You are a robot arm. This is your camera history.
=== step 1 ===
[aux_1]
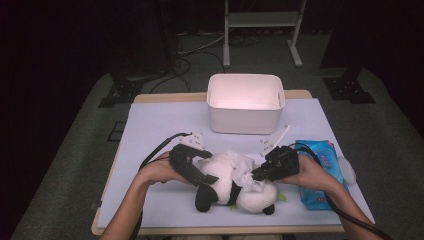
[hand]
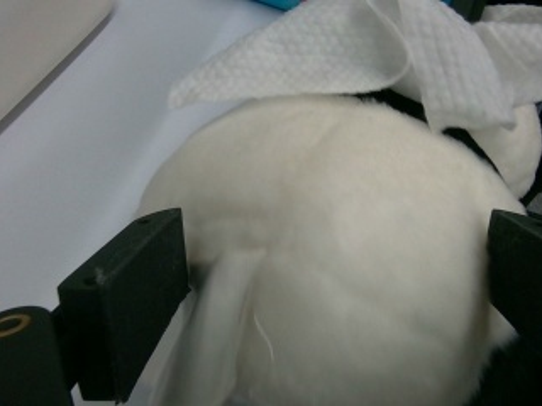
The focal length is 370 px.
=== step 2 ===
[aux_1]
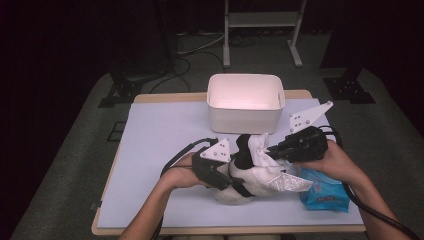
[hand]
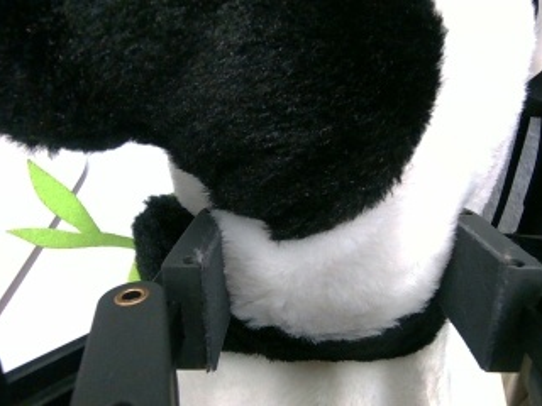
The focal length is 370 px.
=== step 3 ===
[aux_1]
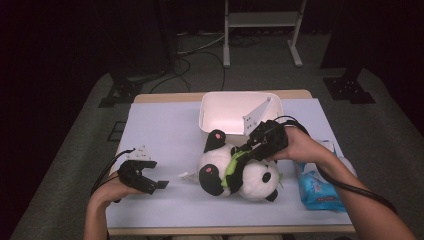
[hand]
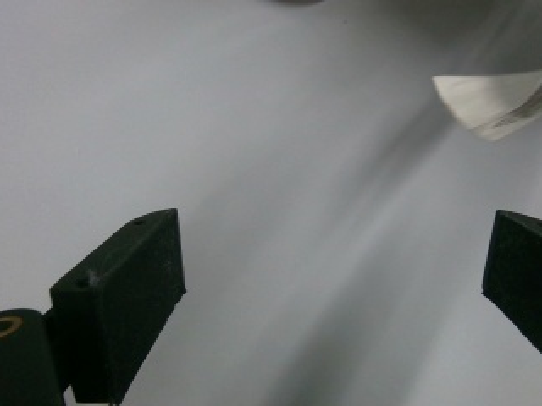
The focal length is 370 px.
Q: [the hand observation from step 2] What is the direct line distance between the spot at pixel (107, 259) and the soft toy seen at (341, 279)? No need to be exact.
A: 10 inches
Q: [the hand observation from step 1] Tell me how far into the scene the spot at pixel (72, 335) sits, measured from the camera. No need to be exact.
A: 3 inches
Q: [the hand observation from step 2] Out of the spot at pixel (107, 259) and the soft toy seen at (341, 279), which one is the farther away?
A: the spot at pixel (107, 259)
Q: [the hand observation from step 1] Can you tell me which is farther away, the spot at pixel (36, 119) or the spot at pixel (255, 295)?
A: the spot at pixel (36, 119)
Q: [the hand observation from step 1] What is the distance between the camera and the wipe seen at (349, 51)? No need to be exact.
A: 4 inches
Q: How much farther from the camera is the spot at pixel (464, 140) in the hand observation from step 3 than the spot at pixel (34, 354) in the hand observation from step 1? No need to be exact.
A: 5 inches
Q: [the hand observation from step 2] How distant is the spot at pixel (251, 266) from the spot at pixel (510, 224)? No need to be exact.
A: 42 inches
